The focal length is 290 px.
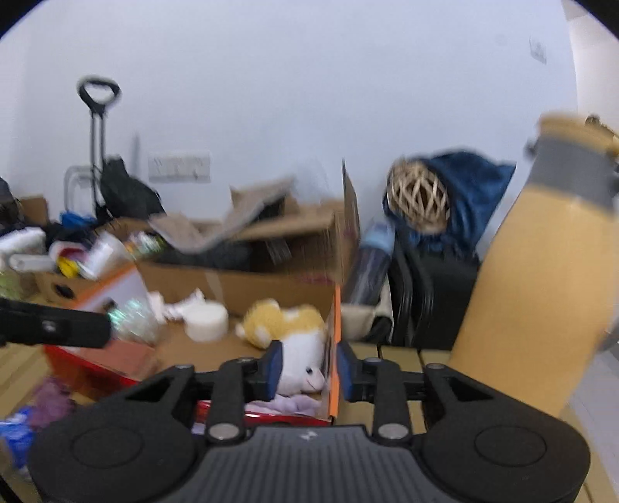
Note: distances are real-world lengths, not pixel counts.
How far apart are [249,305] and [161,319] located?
0.14 metres

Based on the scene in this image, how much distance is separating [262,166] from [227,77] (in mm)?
340

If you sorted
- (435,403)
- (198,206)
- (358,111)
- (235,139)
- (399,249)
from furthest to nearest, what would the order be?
(198,206) > (235,139) > (358,111) > (399,249) > (435,403)

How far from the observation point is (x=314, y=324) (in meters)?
0.33

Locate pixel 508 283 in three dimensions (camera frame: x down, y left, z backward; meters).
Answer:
(0.003, -0.142, -0.171)

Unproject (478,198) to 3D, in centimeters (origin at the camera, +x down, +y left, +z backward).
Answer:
(-20.8, -43.1, -62.9)

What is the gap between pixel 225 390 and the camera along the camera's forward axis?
7.7 cm

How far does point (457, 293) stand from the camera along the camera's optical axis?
550 mm

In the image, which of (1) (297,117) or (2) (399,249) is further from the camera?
(1) (297,117)

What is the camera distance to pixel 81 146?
833 millimetres

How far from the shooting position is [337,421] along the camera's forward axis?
264mm

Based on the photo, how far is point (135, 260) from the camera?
17.08 inches

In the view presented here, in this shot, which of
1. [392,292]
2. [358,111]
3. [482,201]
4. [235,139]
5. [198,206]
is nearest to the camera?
[392,292]

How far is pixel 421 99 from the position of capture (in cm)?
72.0

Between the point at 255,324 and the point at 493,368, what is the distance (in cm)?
26.1

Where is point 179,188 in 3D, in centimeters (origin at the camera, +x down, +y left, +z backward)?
(-31.9, 45.7, -90.0)

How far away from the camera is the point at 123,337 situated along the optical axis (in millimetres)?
293

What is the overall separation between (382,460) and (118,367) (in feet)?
0.95

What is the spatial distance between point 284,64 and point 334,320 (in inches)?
32.54

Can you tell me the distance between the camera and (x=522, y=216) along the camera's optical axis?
167mm

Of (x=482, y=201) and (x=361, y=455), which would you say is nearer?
(x=361, y=455)

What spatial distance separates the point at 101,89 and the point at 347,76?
0.96 metres

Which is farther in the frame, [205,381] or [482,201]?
[482,201]
